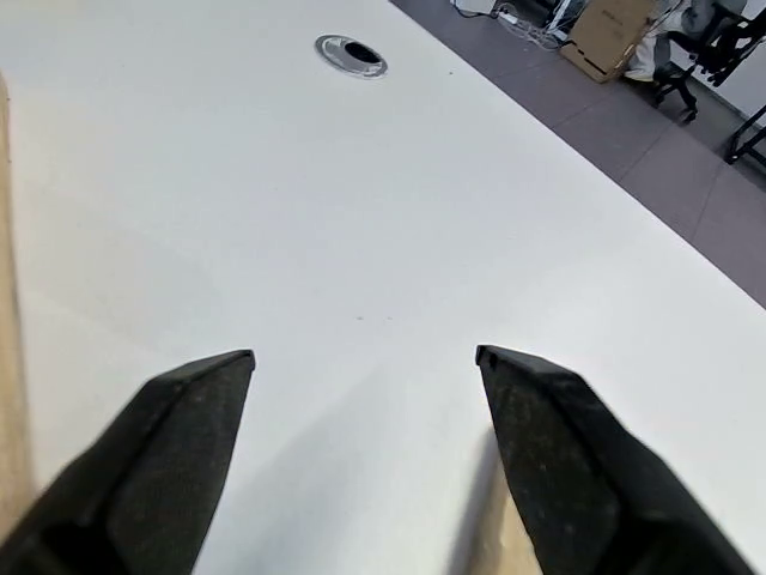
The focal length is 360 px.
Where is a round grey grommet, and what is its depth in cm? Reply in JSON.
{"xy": [347, 54], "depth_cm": 28.2}
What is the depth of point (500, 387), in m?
0.086
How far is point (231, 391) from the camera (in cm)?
8.7
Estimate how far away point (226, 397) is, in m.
0.084
